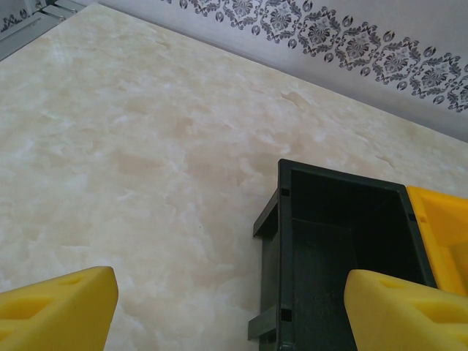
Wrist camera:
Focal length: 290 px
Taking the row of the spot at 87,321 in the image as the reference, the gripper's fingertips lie above it.
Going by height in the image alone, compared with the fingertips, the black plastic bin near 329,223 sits higher.
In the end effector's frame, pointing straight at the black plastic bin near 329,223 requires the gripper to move down.
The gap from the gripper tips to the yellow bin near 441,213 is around 9.7 in.
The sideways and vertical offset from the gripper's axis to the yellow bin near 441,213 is 7.4 in to the right and 2.7 in down.
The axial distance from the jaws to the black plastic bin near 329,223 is 7.0 in.
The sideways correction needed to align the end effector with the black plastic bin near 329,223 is 4.0 in to the right.
